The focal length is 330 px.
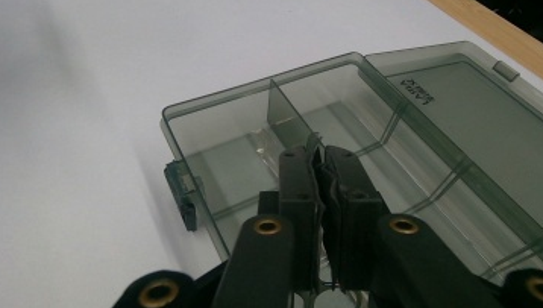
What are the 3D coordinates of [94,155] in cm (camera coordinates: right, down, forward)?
(-10.6, 0.1, 20.2)

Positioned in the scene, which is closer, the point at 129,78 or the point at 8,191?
the point at 8,191

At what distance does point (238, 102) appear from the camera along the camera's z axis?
0.192 meters

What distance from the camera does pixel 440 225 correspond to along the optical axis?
184mm

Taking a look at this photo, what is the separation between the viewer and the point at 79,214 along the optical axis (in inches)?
7.05

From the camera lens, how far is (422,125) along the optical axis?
7.39 inches

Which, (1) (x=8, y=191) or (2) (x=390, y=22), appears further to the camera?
(2) (x=390, y=22)

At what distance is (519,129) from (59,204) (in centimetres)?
30.3

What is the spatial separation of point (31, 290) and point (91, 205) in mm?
46

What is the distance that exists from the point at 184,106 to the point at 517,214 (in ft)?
0.572

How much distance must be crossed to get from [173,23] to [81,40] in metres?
0.073

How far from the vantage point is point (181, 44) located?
271mm

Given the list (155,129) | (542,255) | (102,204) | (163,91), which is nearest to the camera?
(542,255)

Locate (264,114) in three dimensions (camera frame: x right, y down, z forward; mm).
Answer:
(-4, -25, 212)

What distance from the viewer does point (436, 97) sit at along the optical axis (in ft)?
0.785

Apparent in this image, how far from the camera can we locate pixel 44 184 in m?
0.188

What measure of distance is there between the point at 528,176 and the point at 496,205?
0.073 m

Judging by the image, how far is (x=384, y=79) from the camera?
202 mm

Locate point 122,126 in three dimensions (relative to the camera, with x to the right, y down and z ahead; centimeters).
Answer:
(-9.6, -1.8, 21.6)

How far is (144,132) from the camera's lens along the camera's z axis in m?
0.215

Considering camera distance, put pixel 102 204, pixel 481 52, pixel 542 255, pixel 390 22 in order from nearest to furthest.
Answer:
1. pixel 542 255
2. pixel 102 204
3. pixel 481 52
4. pixel 390 22

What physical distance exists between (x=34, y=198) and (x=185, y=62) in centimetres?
13.6

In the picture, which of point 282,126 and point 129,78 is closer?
point 282,126
